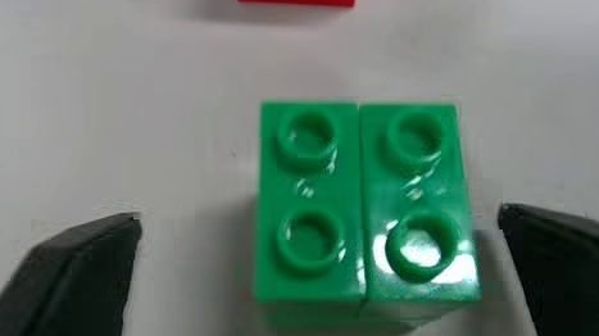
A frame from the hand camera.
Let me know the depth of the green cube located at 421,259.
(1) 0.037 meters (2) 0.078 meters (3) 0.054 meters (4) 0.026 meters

2

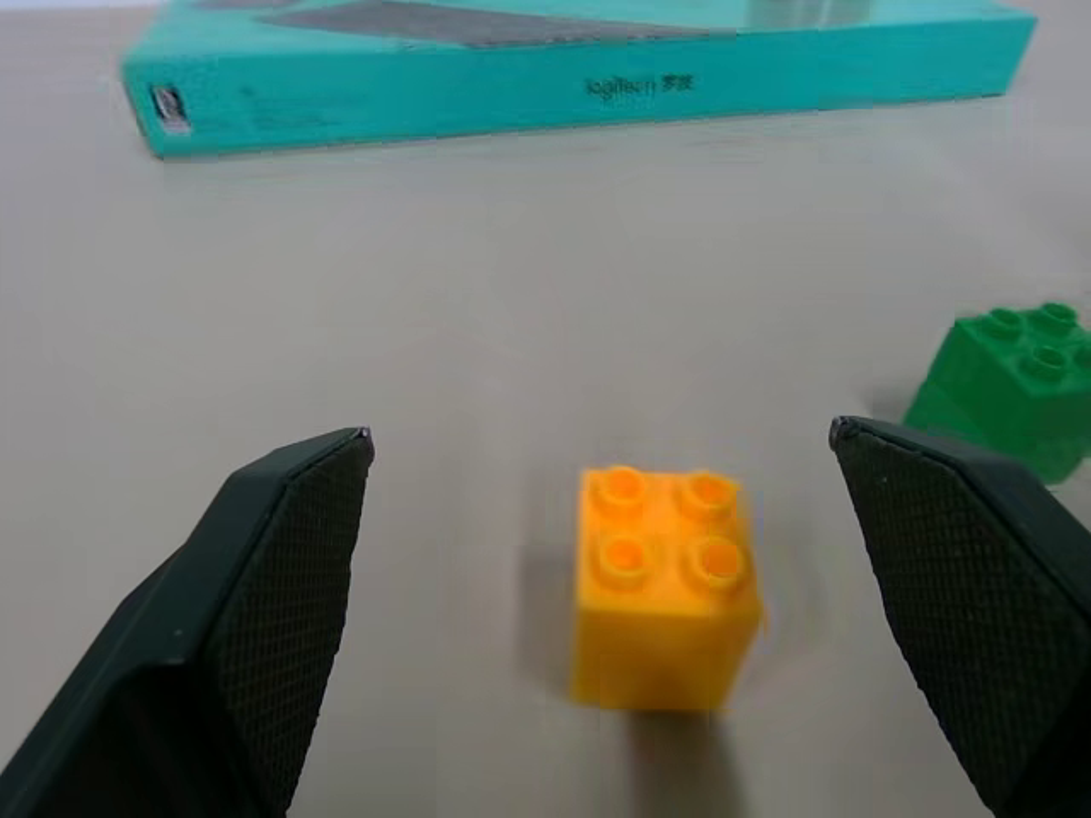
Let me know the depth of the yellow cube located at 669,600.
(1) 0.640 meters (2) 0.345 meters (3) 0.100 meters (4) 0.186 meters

3

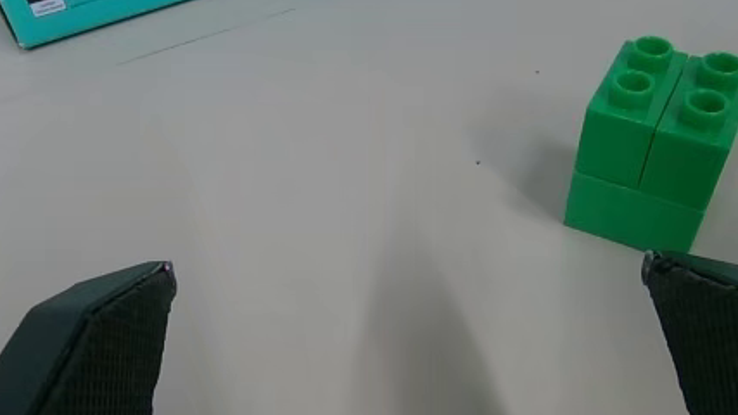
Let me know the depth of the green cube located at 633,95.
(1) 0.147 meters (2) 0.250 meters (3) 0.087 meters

1

